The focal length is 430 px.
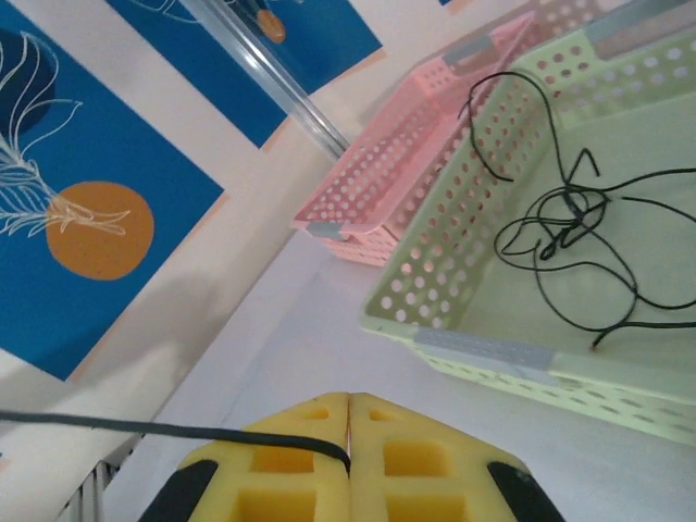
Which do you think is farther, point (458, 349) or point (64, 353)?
point (64, 353)

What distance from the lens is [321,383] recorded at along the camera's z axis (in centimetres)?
41.5

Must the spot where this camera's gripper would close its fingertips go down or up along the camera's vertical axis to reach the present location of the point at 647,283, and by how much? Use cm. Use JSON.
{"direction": "up", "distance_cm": 2.1}

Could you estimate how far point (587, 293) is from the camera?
27.1 centimetres

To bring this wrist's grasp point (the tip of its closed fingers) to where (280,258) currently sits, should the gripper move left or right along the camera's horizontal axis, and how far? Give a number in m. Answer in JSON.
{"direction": "left", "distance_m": 0.115}

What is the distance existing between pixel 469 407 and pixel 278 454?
236mm

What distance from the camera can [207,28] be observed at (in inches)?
30.42

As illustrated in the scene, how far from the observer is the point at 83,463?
27.11 inches

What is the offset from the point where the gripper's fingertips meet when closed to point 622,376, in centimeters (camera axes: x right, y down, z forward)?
(9.4, 0.6, 5.2)

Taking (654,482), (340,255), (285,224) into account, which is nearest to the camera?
(654,482)

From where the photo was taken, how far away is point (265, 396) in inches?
18.50

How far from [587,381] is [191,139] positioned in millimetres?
757

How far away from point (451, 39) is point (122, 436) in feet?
2.63

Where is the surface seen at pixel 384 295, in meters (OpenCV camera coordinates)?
(0.027, 0.024, 0.297)

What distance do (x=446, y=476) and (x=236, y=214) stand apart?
79.0cm

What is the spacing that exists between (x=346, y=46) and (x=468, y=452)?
0.71 meters

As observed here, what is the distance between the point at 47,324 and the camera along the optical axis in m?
0.66

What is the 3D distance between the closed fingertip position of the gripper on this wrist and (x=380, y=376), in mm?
276

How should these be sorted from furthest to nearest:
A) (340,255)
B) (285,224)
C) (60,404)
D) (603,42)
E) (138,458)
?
(285,224) > (60,404) > (138,458) > (340,255) > (603,42)

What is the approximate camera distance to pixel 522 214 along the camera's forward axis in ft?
1.19

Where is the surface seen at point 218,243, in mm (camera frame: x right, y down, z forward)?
(-238, -33, 794)

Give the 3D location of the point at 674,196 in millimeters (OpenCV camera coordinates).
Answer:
(211, -41, 271)

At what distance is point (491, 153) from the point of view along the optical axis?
1.184 ft

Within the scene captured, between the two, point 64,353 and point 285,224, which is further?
point 285,224

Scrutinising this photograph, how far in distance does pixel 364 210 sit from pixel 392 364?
0.866 feet

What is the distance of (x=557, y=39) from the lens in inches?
13.68

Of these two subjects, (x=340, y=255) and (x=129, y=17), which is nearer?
(x=340, y=255)
